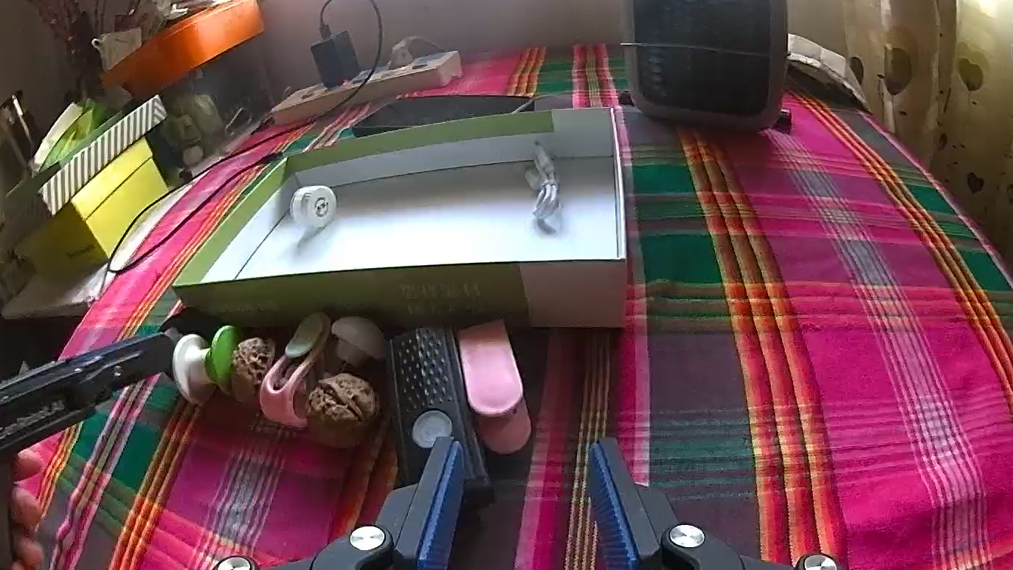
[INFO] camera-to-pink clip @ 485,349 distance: 0.158m
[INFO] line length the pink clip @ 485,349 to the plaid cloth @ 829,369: 0.135m
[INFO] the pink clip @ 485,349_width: 0.018m
